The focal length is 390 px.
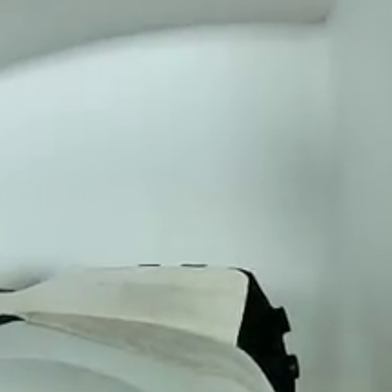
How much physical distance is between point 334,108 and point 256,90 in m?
0.06

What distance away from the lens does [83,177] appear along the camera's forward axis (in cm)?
28.0

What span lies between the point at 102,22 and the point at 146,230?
165 mm

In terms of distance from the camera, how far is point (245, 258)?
25.2cm

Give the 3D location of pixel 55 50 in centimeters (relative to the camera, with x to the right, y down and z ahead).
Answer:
(-12.3, -12.8, 29.8)

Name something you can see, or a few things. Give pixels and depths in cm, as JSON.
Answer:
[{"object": "white shoebox", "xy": [163, 150], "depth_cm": 27.1}]

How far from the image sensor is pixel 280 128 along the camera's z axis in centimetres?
26.0

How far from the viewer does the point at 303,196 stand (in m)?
0.25

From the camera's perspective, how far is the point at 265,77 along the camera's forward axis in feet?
0.87

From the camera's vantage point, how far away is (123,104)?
0.28m

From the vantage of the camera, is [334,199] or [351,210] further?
[334,199]

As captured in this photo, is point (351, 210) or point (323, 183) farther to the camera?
point (323, 183)

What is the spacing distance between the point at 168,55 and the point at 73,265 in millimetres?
168

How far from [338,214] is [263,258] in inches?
2.26

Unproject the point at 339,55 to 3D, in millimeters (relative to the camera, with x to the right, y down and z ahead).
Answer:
(90, -99, 237)

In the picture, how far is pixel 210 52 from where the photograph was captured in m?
0.28

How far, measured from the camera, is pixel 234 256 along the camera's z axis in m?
0.25
